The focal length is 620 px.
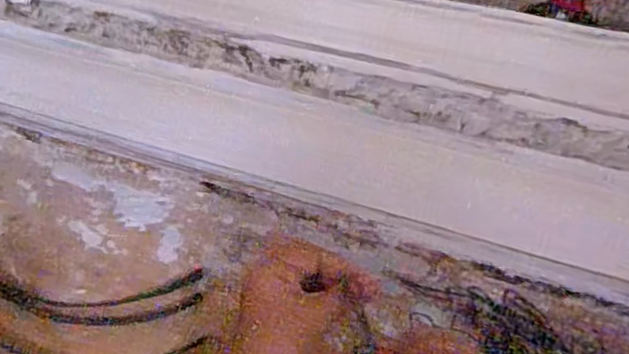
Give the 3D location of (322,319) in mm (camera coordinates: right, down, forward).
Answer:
(3, 109, 490)

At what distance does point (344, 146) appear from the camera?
607 millimetres

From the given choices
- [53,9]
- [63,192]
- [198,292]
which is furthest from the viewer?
[53,9]

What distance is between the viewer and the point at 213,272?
50.4 cm

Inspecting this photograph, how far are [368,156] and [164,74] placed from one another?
0.21 meters

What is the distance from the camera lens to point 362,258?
1.736 ft

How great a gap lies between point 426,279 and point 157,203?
0.785 feet

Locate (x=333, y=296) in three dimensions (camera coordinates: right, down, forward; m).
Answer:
(0.012, 0.094, 0.503)

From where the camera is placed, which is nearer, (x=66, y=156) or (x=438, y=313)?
(x=438, y=313)

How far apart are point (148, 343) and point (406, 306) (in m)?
0.20

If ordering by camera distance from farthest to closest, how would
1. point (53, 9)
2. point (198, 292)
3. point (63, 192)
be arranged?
1. point (53, 9)
2. point (63, 192)
3. point (198, 292)

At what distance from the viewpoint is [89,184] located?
0.55 m

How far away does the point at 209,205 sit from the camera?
21.72 inches

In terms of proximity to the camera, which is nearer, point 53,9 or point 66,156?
point 66,156

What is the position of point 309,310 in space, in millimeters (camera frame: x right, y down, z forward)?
(-7, 104, 493)

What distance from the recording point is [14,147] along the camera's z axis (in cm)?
56.3

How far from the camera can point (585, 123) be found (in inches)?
24.78

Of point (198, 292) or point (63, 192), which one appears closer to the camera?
point (198, 292)

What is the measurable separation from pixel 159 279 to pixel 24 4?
1.310ft

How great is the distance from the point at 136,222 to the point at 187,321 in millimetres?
107

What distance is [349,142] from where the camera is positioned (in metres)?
0.61

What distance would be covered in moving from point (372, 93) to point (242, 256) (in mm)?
234

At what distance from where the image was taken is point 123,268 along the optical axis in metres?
0.50
